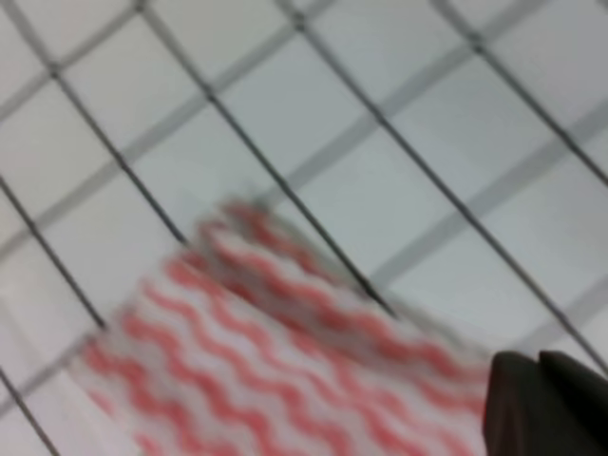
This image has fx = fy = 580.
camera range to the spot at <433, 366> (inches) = 7
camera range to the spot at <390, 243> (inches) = 8
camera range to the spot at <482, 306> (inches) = 7
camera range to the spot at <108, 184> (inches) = 8
